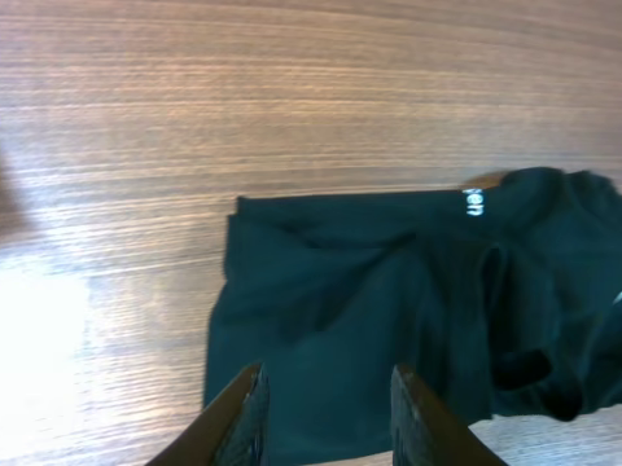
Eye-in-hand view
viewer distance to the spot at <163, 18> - 0.295 m
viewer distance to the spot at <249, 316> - 0.266 m
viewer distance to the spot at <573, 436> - 0.326 m
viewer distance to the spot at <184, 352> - 0.277 m
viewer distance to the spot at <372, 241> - 0.283 m
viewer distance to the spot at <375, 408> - 0.254 m
